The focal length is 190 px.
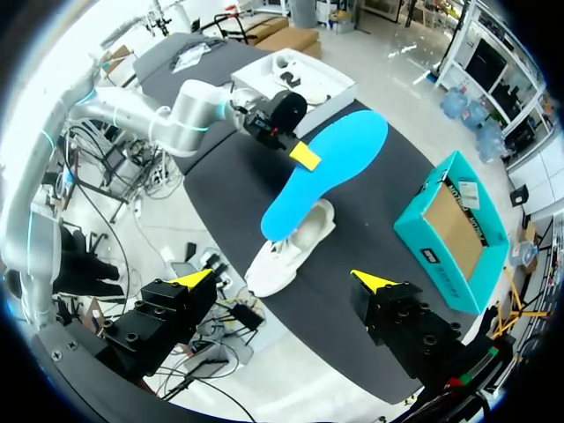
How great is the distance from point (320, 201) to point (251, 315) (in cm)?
96.8

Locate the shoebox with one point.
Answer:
(454, 228)

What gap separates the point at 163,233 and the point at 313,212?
4.799 ft

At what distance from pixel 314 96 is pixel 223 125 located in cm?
34.5

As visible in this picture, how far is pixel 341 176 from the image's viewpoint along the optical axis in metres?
0.242

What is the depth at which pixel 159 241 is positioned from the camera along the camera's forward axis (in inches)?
53.14

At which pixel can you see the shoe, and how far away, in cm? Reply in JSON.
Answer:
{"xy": [291, 247], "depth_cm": 35.2}

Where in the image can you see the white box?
(331, 92)

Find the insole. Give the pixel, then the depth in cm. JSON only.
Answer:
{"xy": [326, 172], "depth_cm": 25.4}

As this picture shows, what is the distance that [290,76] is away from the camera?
1.852 feet

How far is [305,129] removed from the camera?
54.8cm

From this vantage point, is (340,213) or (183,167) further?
(183,167)

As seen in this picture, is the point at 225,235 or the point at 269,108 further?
the point at 225,235

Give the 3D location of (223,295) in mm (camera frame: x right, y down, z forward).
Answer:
(-388, 566, 1066)

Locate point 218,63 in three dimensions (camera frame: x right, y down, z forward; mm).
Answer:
(-368, -809, 771)

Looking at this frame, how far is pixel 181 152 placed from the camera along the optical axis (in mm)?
349

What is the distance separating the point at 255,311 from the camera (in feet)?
3.405

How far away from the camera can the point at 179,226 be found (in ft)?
4.481

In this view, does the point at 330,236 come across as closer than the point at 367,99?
Yes

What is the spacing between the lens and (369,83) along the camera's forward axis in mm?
1591

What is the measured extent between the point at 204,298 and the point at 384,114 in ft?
6.458
